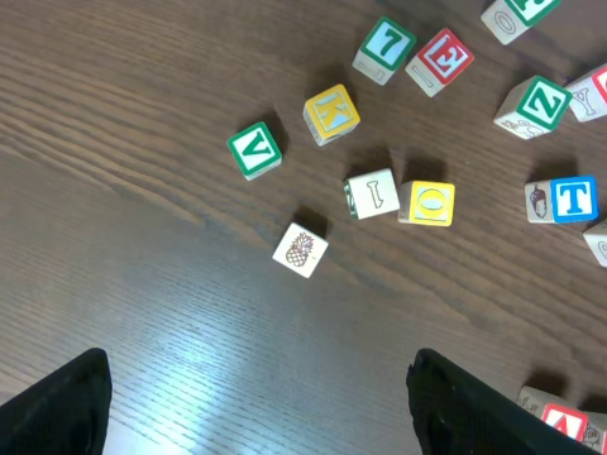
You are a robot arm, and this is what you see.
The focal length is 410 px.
The pale block at x=301, y=247 is roughly 3.0 cm across.
